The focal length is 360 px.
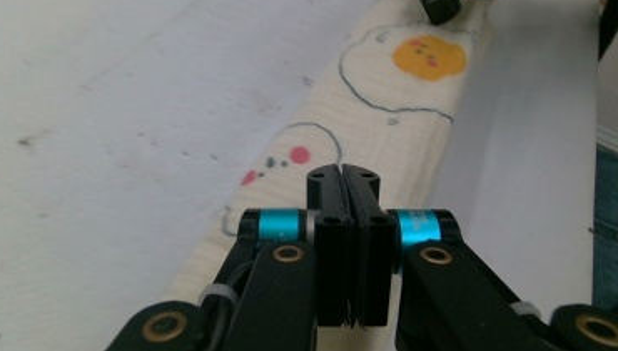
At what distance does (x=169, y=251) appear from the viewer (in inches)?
5.82

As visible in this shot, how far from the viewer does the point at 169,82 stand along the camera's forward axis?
200 millimetres

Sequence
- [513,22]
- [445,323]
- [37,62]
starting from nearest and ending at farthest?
[445,323]
[37,62]
[513,22]

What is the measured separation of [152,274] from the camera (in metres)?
0.142

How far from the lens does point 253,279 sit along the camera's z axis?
0.208 feet

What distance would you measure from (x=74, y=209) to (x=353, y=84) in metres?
0.137

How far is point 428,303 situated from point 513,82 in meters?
0.218

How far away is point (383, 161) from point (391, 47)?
76 millimetres

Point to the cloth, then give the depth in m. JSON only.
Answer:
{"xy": [384, 102], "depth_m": 0.169}

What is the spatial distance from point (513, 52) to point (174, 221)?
0.802 ft

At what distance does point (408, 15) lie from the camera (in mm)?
202

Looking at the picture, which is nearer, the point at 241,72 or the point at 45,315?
the point at 45,315

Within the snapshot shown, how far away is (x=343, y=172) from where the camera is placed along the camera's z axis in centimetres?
11.5

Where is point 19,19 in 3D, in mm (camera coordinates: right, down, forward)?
(-175, -94, 216)

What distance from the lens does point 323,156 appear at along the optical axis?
0.468 ft

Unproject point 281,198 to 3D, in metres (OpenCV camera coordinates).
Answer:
(-0.010, 0.008, 0.127)

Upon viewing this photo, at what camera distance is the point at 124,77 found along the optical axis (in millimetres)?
199
